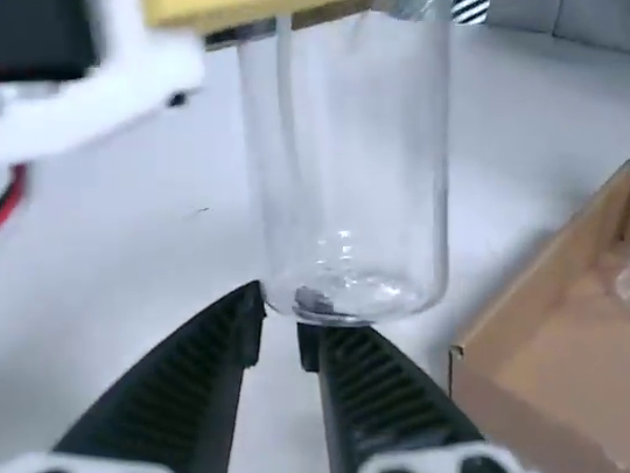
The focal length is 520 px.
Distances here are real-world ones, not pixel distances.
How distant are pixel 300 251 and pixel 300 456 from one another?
0.510 ft

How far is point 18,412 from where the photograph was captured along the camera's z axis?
292 mm

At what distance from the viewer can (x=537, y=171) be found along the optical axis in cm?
39.7

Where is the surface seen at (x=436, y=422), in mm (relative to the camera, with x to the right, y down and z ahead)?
(21, 32, 92)

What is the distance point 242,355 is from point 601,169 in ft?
1.159

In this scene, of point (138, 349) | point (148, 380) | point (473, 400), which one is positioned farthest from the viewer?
point (138, 349)

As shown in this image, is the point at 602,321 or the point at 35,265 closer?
the point at 602,321

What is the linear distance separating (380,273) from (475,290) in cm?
20.5

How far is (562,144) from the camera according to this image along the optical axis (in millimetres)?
420

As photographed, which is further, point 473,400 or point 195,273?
point 195,273

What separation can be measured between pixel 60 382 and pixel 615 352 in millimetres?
300

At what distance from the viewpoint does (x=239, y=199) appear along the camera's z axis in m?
0.429

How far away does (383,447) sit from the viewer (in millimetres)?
87

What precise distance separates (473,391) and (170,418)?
164mm

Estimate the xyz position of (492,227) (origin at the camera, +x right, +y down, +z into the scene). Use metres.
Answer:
(0.119, -0.006, 0.353)

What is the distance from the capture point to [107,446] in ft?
0.276

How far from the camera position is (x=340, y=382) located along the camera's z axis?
10.4cm

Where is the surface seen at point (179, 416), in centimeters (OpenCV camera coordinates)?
(-2.4, 3.2, 9.3)

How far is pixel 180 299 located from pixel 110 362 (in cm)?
5.7

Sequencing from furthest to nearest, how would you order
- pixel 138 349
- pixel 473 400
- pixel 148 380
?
pixel 138 349 → pixel 473 400 → pixel 148 380

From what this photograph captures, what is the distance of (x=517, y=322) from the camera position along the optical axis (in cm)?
25.2

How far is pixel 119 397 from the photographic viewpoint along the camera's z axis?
95 millimetres

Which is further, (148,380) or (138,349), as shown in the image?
(138,349)
